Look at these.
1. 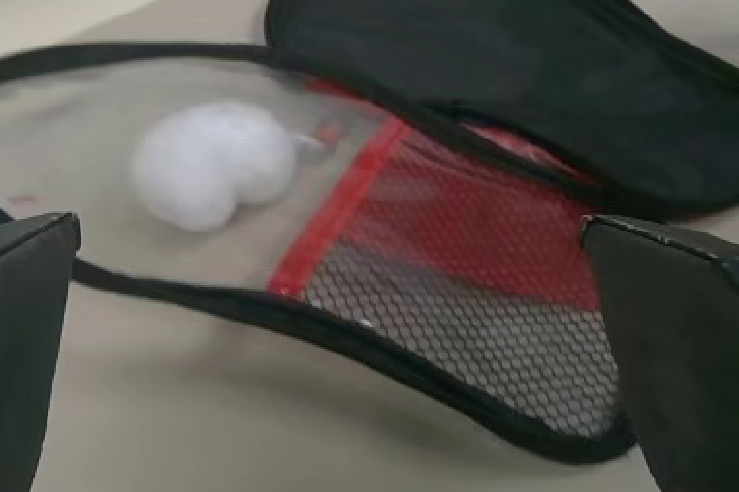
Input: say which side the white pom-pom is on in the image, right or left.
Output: left
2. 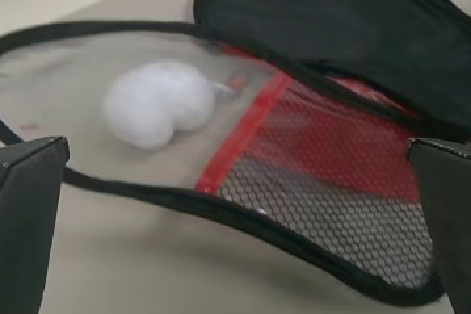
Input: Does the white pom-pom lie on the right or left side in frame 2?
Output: left
